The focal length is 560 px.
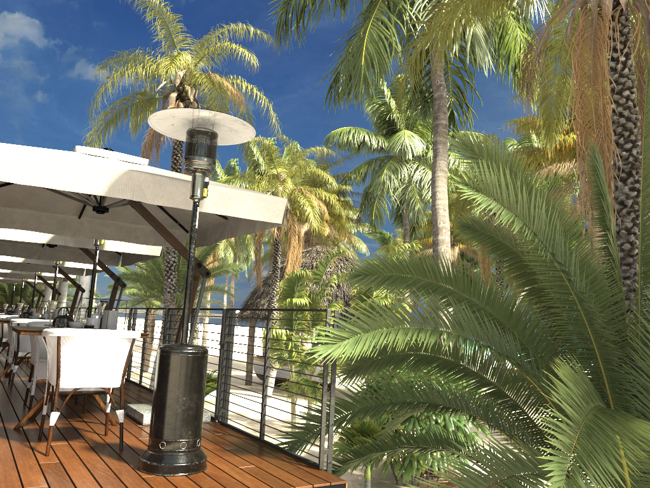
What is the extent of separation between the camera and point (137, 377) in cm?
2508

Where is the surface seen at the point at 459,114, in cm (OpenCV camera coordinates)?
(345, -304, 1446)

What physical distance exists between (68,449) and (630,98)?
6.75m

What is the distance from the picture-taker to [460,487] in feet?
9.92

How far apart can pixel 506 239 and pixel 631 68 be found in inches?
118

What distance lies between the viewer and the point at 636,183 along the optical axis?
253 inches

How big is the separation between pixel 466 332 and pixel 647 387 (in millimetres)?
1217

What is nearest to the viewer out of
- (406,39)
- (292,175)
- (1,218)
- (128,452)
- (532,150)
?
(128,452)

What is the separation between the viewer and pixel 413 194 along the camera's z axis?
30.8 metres

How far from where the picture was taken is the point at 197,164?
359 cm

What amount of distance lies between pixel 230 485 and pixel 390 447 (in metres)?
1.98

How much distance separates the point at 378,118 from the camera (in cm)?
2939

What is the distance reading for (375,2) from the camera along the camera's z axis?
12691 millimetres

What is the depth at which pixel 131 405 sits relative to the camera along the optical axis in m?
5.03

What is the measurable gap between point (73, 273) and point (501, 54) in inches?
433

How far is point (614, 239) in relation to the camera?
481cm

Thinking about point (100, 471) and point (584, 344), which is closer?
point (100, 471)

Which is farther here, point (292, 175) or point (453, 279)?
point (292, 175)

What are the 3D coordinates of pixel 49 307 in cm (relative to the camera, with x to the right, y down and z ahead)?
(-231, 62, 473)

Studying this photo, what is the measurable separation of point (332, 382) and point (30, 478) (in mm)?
1767

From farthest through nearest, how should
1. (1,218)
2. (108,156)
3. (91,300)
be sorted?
(91,300) > (1,218) > (108,156)

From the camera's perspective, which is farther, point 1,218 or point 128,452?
point 1,218

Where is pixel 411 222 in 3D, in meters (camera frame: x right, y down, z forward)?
(4.82, -0.62, 31.31)
